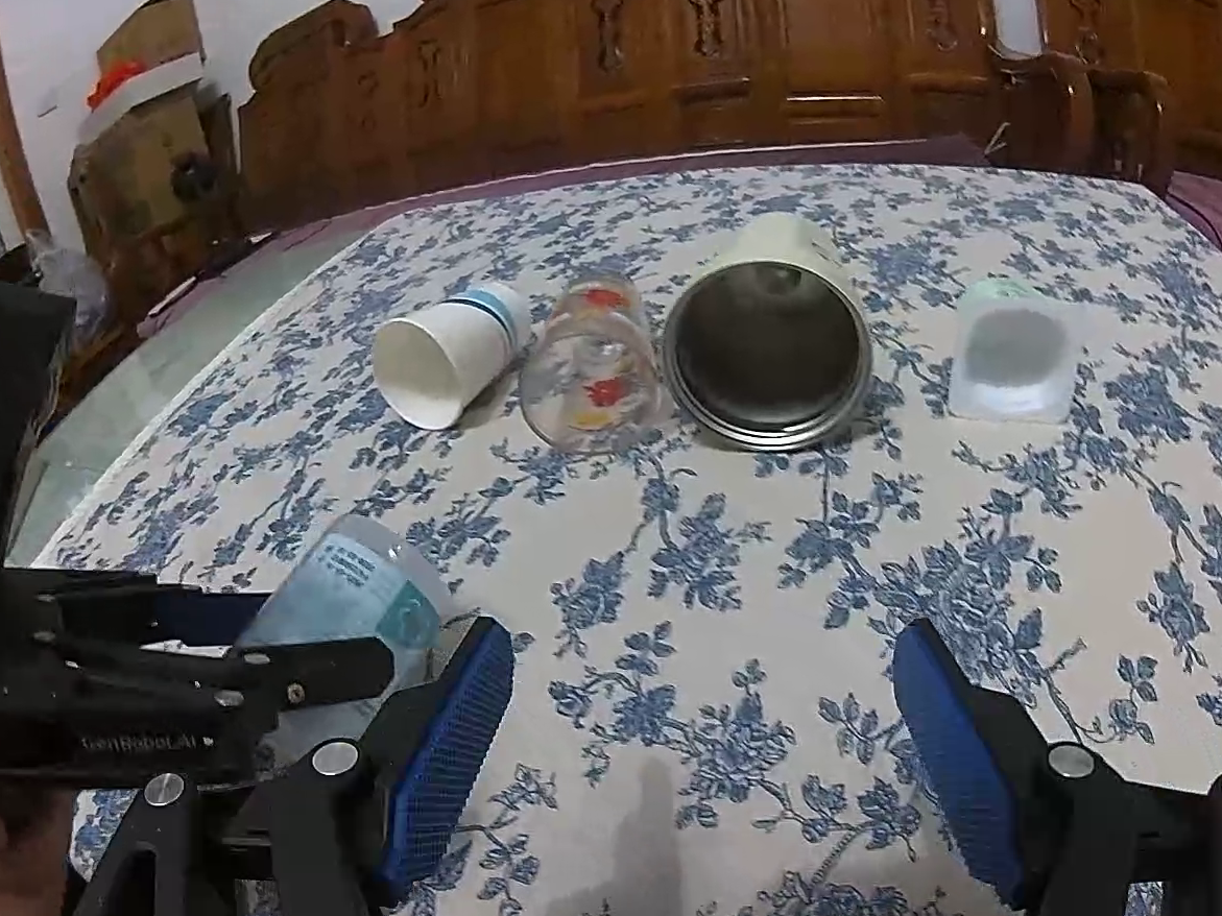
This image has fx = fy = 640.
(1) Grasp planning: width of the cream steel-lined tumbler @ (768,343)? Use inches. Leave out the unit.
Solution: 3.6
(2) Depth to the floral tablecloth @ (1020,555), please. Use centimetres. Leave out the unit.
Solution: 22.9
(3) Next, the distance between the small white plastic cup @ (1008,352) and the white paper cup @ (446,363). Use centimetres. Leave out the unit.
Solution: 28.8
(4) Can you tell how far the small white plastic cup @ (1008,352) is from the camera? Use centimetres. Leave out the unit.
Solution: 27.6
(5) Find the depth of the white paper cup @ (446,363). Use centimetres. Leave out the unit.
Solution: 32.8
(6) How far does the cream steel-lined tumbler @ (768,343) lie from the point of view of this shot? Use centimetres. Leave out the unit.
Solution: 29.8
